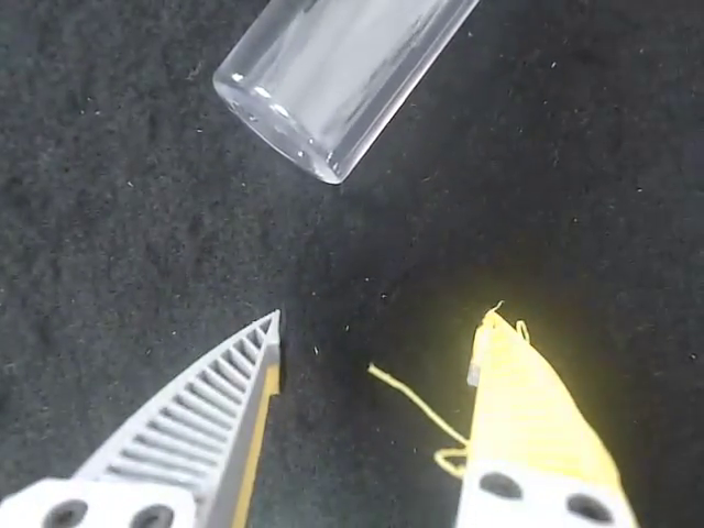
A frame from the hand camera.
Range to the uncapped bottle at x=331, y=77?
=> 0.118 m
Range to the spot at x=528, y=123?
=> 0.155 m
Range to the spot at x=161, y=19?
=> 0.156 m
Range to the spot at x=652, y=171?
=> 0.154 m
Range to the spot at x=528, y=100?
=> 0.155 m
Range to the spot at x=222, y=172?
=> 0.152 m
